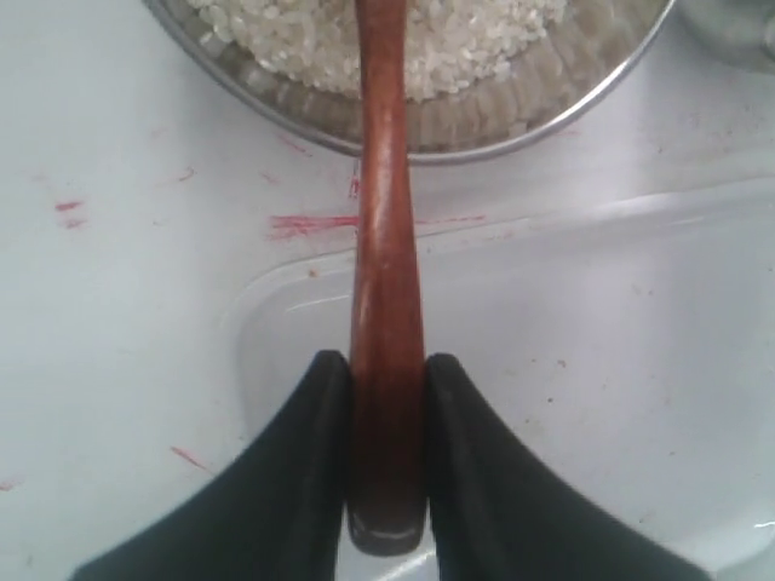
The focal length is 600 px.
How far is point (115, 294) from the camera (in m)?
0.187
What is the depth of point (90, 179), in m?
0.179
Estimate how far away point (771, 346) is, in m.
0.284
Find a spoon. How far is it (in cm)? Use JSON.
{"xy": [385, 493], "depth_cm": 10.7}
